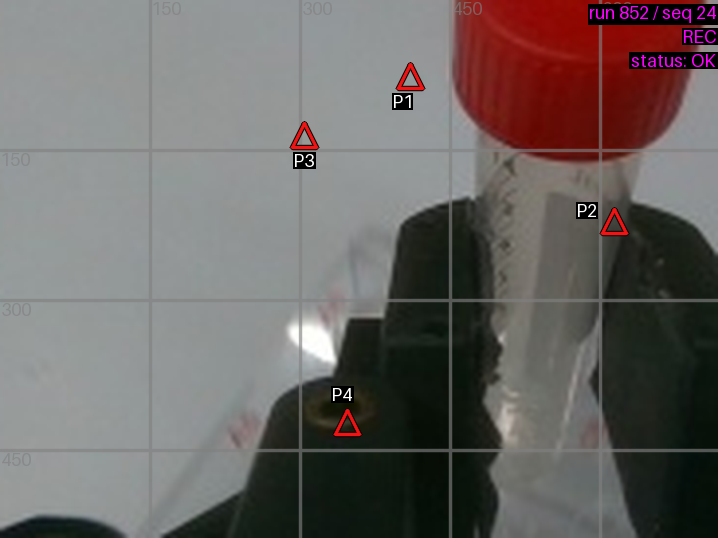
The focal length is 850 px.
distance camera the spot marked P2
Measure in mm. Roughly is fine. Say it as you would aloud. Seventy-six millimetres
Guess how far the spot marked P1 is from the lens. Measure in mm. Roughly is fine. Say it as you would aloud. Two hundred seventy-seven millimetres
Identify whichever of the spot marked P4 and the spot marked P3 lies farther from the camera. The spot marked P3
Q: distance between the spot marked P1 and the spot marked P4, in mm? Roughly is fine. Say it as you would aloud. Two hundred twenty millimetres
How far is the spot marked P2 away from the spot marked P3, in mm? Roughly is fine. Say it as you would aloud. One hundred ninety-six millimetres
